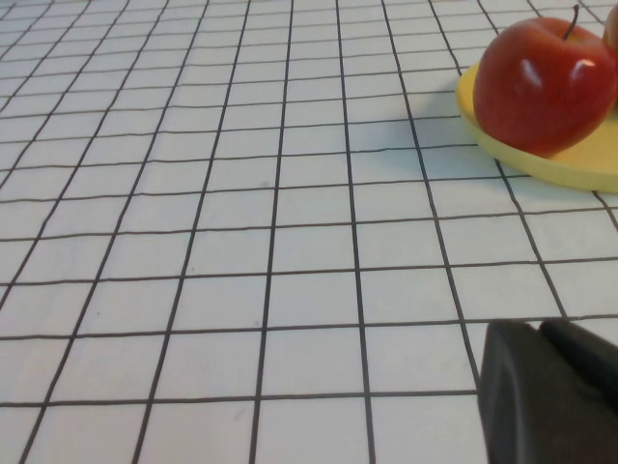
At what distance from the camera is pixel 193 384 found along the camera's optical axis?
266 mm

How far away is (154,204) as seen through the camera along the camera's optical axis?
37.1 centimetres

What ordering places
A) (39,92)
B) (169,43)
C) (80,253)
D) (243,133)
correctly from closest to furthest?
1. (80,253)
2. (243,133)
3. (39,92)
4. (169,43)

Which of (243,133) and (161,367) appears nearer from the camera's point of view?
(161,367)

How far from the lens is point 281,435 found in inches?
9.60

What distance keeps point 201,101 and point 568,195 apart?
282 millimetres

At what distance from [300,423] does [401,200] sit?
16.2cm

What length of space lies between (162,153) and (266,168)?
8.0 centimetres

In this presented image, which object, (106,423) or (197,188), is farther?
(197,188)

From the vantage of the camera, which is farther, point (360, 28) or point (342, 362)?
point (360, 28)

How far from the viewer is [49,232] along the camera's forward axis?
35.6cm

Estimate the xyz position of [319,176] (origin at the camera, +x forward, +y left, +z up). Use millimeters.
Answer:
(383, -9, 42)

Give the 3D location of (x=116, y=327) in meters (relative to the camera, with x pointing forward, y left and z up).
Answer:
(0.296, 0.095, -0.044)

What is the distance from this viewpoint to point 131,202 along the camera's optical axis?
0.37 meters

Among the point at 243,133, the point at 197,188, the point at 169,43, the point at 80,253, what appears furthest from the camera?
the point at 169,43

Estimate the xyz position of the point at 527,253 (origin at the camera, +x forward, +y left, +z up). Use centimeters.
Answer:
(31.5, -11.9, -0.8)

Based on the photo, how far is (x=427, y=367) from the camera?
0.26 metres

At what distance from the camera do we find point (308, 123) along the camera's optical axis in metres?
0.43

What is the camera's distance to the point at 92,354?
28.4 centimetres

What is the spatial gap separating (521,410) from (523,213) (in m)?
0.28

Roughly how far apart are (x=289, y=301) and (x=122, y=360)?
8.6 cm

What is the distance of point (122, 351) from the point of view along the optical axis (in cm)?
28.4

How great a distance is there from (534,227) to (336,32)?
0.31 m
